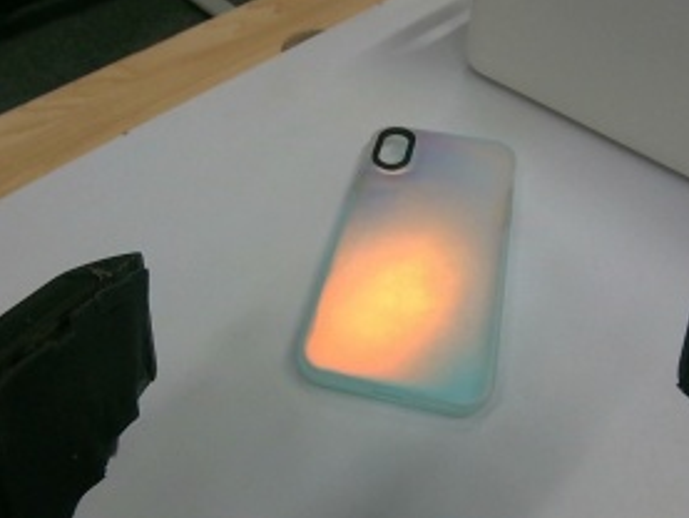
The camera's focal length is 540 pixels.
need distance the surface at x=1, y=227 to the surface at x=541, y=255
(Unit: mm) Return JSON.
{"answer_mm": 249}
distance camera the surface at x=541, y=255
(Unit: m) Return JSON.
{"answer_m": 0.239}
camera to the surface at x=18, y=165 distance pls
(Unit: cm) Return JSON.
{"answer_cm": 30.8}
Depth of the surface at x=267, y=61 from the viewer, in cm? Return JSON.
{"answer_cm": 33.4}
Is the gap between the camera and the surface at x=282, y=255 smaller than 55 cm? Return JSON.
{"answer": true}
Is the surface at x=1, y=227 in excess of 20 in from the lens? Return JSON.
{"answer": false}
